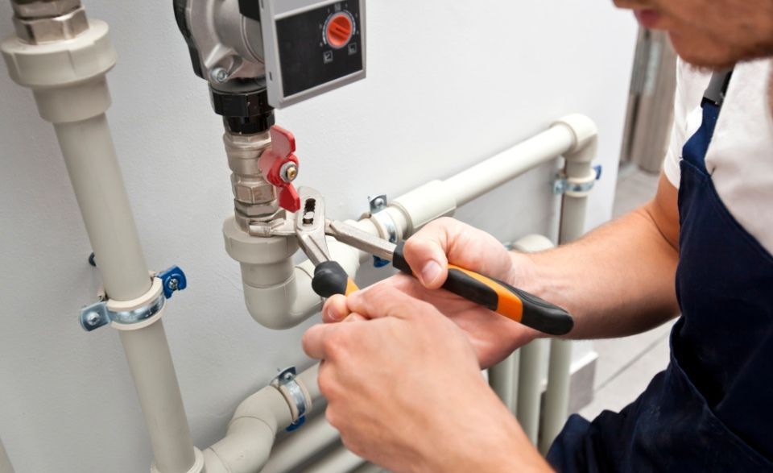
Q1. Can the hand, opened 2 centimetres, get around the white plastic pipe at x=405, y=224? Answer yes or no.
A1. No

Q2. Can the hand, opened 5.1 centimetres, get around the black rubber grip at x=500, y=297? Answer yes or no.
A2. Yes

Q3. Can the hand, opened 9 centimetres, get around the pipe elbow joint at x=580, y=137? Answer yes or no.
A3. Yes

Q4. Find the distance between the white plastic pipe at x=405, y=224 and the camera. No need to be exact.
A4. Roughly 1.05 metres from the viewpoint.

